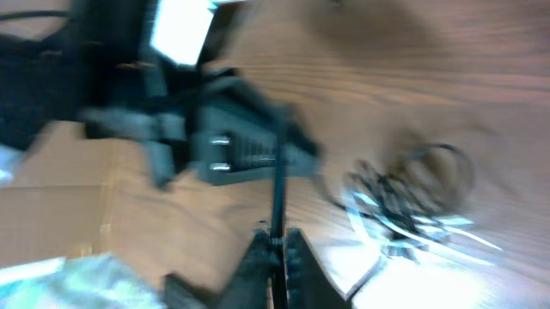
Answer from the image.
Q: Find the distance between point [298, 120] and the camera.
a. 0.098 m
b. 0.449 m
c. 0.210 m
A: b.
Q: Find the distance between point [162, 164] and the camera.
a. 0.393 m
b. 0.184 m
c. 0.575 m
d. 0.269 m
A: b.
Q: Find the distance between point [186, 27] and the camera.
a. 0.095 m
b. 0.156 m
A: b.
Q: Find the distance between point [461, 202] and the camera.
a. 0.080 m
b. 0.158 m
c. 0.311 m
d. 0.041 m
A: c.
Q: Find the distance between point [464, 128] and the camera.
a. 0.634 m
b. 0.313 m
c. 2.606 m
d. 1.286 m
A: b.
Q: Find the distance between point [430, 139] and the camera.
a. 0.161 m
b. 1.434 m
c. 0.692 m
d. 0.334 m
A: d.
